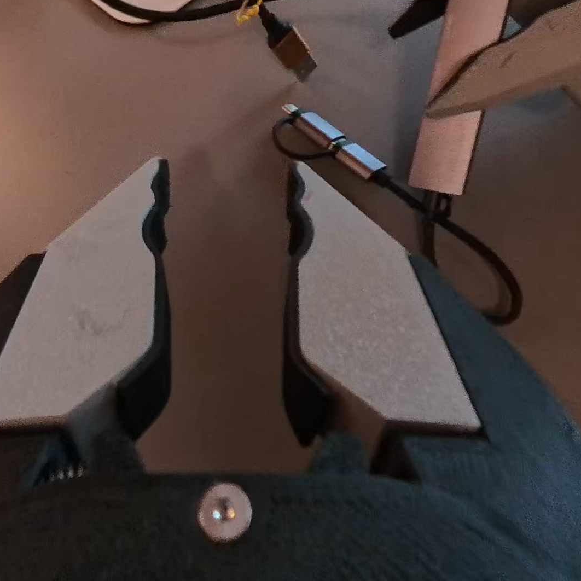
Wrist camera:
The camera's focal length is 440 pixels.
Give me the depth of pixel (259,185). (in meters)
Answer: 0.203 meters
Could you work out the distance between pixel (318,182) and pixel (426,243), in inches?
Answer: 3.7 inches
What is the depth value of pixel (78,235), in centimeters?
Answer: 9.2 centimeters
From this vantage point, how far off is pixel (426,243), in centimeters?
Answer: 19.6 centimeters
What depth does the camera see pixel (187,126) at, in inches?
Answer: 8.3 inches
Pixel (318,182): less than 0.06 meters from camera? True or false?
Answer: false
